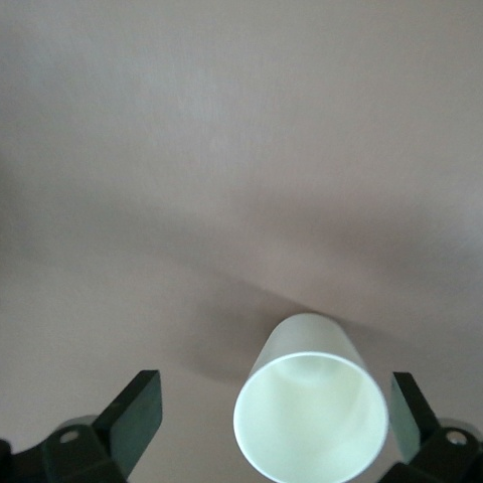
[request] Estimate the left/right move needed to align the gripper with the cup.
[reply] Right 0.02 metres.
[request] how far ahead of the gripper tips is the cup along its axis
[reply] Approx. 0.04 metres.
[request] To point my fingers straight at the cup, up or down in my image?
[reply] Down.
